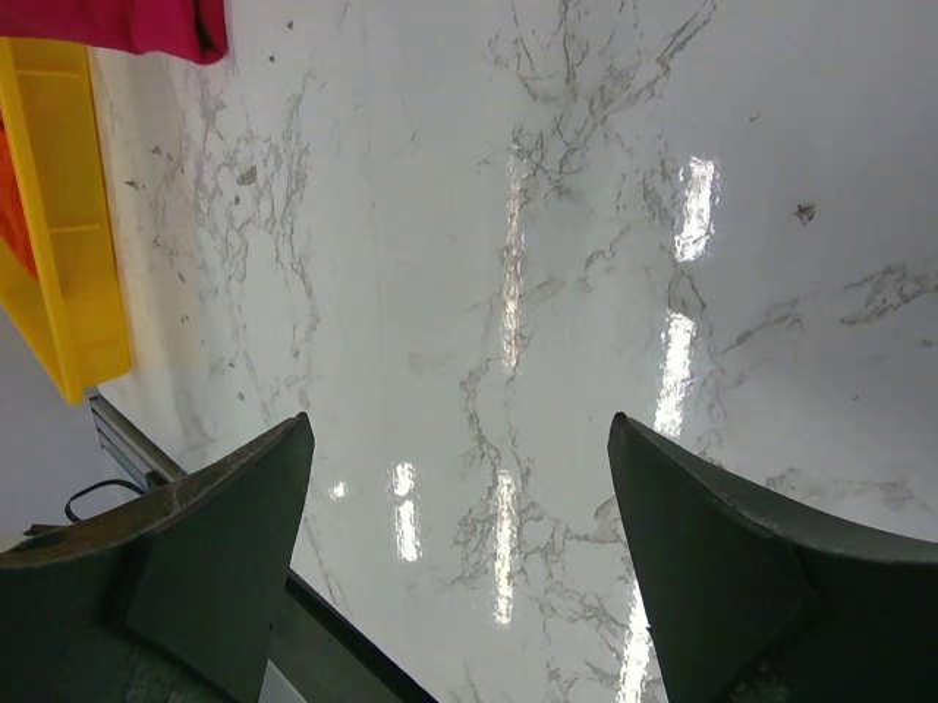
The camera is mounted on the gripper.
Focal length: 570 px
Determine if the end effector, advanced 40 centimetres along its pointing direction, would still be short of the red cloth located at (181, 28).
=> no
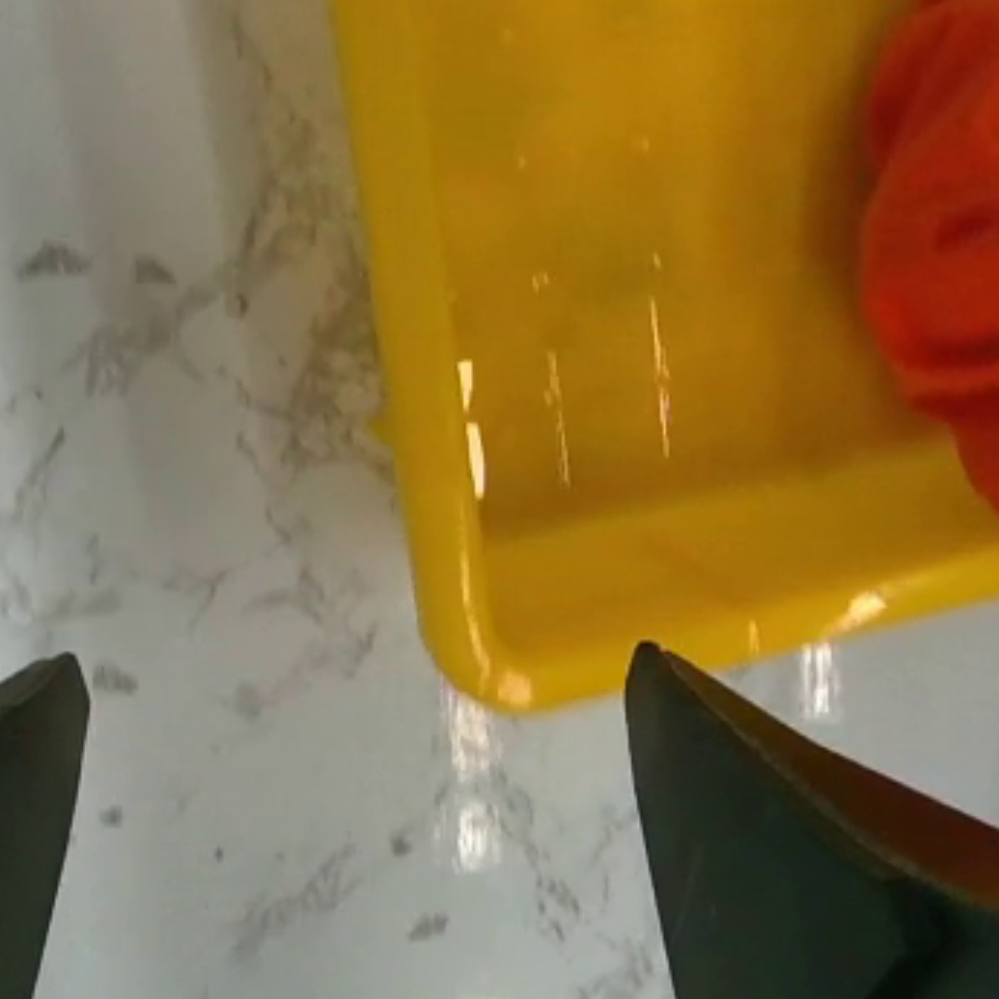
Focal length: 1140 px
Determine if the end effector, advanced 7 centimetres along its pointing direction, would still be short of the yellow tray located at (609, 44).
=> yes
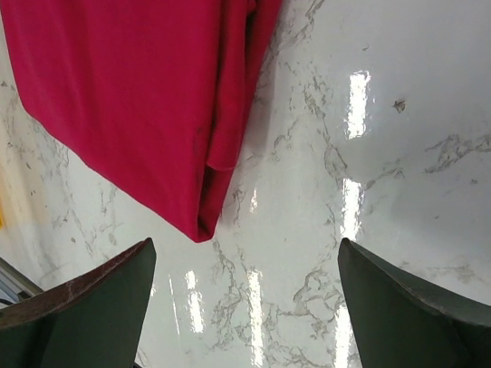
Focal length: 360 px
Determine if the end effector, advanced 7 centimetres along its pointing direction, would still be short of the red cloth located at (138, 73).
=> yes
